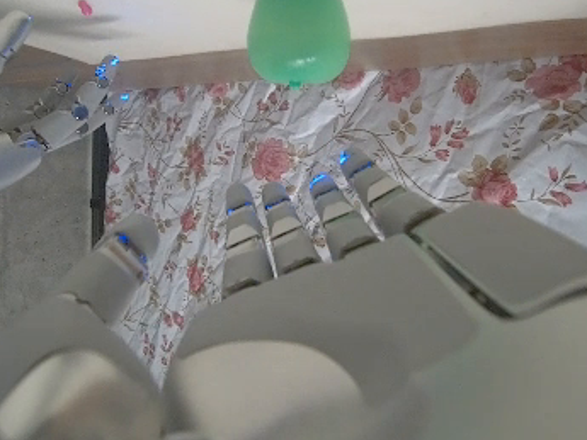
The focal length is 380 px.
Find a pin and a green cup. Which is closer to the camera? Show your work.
Pin: pixel (82, 9), depth ≈ 33.4 cm
Green cup: pixel (298, 16), depth ≈ 22.9 cm
Depths: 22.9 < 33.4
Closer: green cup
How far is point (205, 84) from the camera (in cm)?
80.4
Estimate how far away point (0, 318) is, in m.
0.88
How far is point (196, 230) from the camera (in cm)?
83.5
